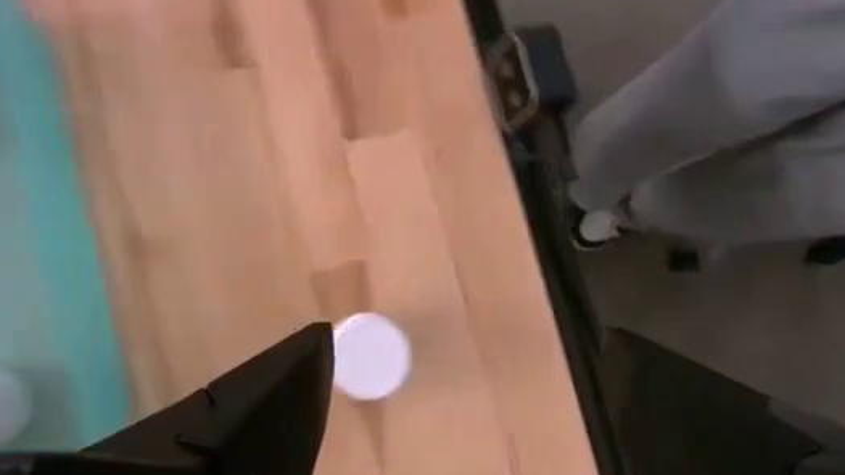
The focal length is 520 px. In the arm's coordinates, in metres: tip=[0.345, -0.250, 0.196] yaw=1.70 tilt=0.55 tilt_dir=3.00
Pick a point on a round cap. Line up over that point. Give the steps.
Round cap: at (380, 379)
Spot straight below the gripper: (398, 356)
Error right in the image ≈ -0.009 m
Error up in the image ≈ -0.011 m
Image right, in the arm's axes = (cos(yaw), sin(yaw)) = (cos(1.70), sin(1.70)) = (-0.129, 0.992)
Image up, in the arm's axes = (-sin(yaw), cos(yaw)) = (-0.992, -0.129)
Move = error right × image right + error up × image up = -0.009 × (-0.129, 0.992) + (-0.011) × (-0.992, -0.129) = (0.012, -0.008) m
New position = tip + move = (0.345, -0.250) + (0.012, -0.008) = (0.357, -0.258) m
Distance to move = √(0.012² + (-0.008)²) = 0.014 m
Lined up before the move (within 0.02 m)? 0.014 < 0.02, so yes
